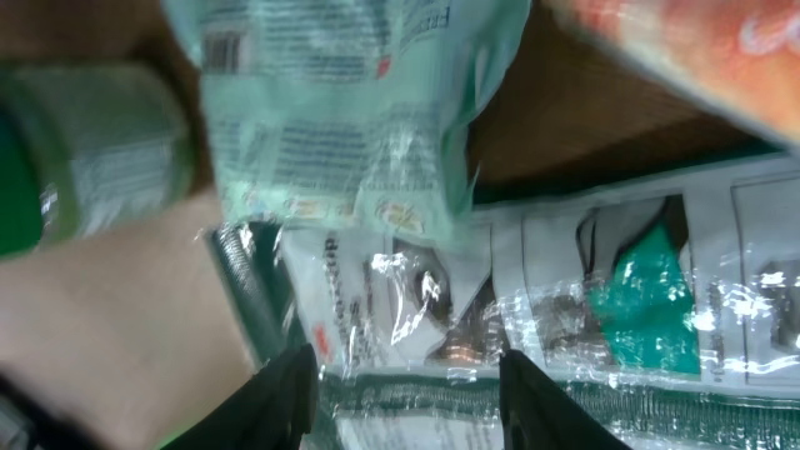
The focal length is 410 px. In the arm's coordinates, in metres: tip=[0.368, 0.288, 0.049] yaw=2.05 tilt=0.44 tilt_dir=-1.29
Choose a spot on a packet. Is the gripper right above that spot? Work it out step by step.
Packet: pixel (351, 83)
Spot straight below the gripper: (448, 297)
Gap right in the picture ≈ -0.024 m
Gap up in the picture ≈ 0.064 m
Picture right, in the arm's axes = (cos(yaw), sin(yaw)) = (cos(2.05), sin(2.05)) = (-0.461, 0.887)
Picture up, in the arm's axes = (-sin(yaw), cos(yaw)) = (-0.887, -0.461)
Move = gap right × picture right + gap up × picture up = -0.024 × (-0.461, 0.887) + 0.064 × (-0.887, -0.461) = (-0.046, -0.051) m
Target = tip + move = (0.368, 0.288) + (-0.046, -0.051) = (0.322, 0.237) m
Distance to move = √((-0.046)² + (-0.051)²) = 0.069 m
Lined up (within 0.02 m)? 0.069 ≥ 0.02, so no
